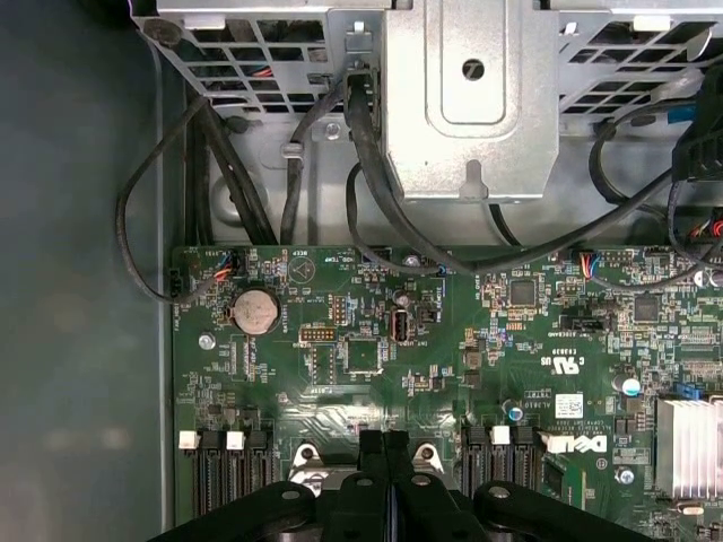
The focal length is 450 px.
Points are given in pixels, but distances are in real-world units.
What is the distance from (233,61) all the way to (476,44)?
0.085 metres

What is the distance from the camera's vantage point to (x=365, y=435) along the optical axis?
14.9 cm

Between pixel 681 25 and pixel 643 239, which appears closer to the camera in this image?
pixel 681 25

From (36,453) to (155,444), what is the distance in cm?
7.6

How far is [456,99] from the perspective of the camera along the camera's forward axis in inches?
4.87

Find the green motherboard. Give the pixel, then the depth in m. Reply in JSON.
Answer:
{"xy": [340, 361], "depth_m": 0.208}

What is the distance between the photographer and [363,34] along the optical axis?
0.443 ft

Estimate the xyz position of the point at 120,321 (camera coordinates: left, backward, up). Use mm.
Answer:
(90, -168, -17)

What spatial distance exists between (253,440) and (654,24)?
20.6cm

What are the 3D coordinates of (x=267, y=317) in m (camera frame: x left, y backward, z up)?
(0.041, -0.201, -0.019)

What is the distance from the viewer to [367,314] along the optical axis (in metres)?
0.207

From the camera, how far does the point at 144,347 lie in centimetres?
18.6

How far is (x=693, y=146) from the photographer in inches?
6.02

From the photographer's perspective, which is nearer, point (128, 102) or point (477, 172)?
point (477, 172)

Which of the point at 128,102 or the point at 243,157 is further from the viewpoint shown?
the point at 243,157

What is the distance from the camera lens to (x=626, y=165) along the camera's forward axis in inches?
8.67

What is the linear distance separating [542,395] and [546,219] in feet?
0.278

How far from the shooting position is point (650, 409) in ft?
0.682
